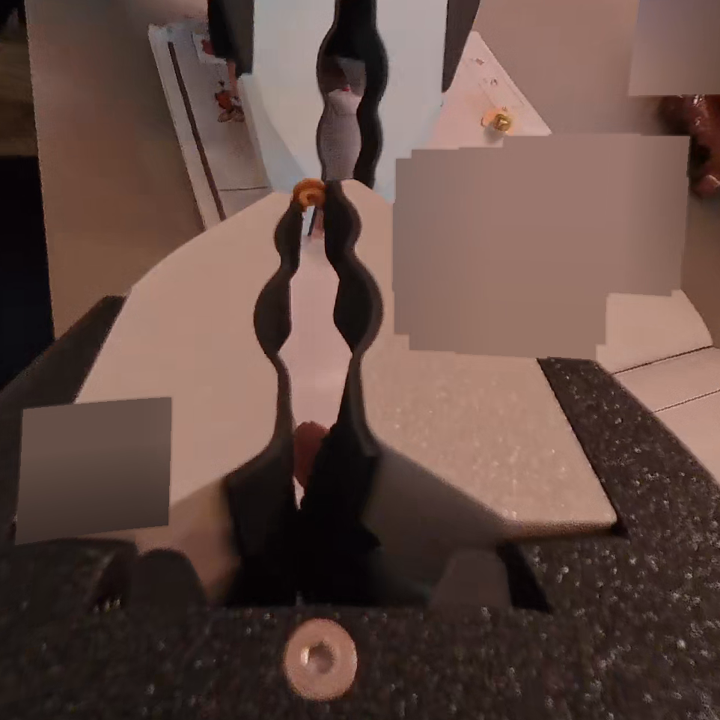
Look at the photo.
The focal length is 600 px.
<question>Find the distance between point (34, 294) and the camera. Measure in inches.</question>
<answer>12.5</answer>
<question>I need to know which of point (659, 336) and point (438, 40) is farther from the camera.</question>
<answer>point (659, 336)</answer>
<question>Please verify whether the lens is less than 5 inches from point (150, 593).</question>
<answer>yes</answer>
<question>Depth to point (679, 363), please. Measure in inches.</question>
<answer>9.1</answer>
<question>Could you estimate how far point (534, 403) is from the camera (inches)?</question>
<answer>3.2</answer>
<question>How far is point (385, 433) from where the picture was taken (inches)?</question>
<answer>3.0</answer>
